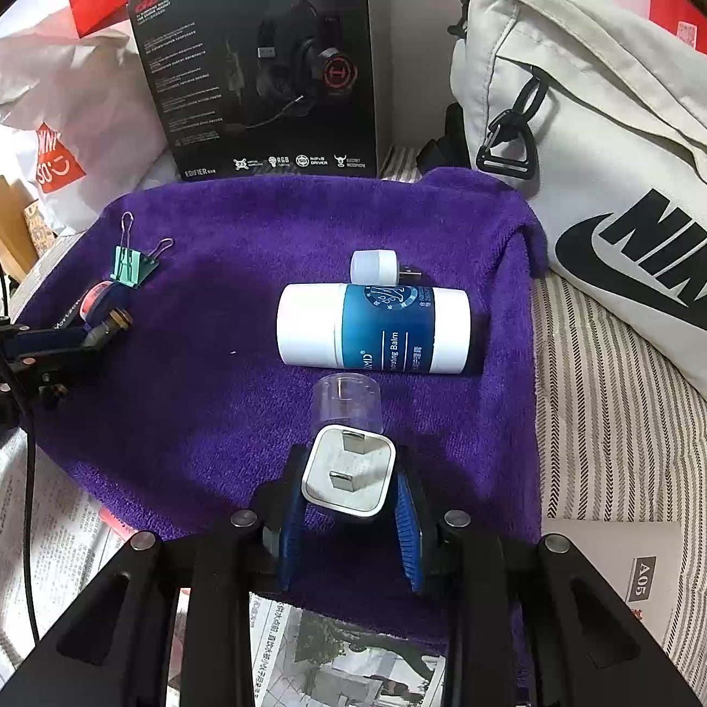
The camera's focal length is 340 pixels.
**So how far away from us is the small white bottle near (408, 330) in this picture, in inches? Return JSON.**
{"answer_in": 4.8}

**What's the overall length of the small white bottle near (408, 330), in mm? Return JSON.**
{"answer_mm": 74}

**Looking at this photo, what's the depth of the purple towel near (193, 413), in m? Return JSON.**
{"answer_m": 0.145}

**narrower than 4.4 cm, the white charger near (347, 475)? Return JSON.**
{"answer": true}

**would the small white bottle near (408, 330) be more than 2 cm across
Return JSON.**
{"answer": true}

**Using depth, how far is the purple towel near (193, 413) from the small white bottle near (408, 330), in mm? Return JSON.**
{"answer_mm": 104}

